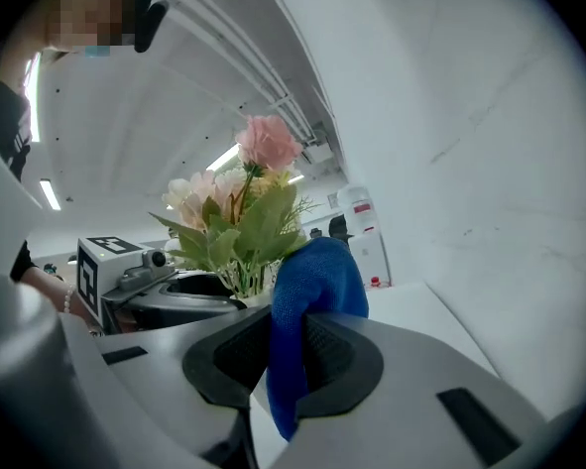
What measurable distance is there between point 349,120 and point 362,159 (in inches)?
10.95

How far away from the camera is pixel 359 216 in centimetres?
123.4

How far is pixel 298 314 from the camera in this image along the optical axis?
3.28 inches

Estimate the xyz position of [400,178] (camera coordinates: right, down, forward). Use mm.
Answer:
(349, -178, 412)

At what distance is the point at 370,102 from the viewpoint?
356 millimetres

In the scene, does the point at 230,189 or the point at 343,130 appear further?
the point at 343,130

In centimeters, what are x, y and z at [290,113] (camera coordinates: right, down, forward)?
(-4.4, -183.1, 190.4)

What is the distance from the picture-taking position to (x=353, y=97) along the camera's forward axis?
0.49 meters

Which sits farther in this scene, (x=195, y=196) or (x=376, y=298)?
(x=376, y=298)

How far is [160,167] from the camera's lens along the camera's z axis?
108.21 inches

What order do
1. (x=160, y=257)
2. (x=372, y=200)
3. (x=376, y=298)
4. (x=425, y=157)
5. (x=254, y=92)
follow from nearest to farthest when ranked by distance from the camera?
(x=160, y=257) < (x=425, y=157) < (x=376, y=298) < (x=372, y=200) < (x=254, y=92)

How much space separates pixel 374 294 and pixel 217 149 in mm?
3829

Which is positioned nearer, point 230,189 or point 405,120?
point 230,189

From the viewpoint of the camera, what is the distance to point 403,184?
40.3cm

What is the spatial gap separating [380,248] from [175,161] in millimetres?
4290

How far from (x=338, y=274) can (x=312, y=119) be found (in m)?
3.61

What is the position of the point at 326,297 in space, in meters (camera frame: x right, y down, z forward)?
(0.021, 0.040, 0.089)

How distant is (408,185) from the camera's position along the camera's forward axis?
367mm

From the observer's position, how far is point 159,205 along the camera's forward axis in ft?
12.45

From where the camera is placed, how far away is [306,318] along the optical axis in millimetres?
81

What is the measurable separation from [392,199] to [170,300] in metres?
0.75

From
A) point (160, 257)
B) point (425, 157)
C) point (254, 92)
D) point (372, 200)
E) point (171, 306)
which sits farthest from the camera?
point (254, 92)

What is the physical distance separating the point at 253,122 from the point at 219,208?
0.06 meters
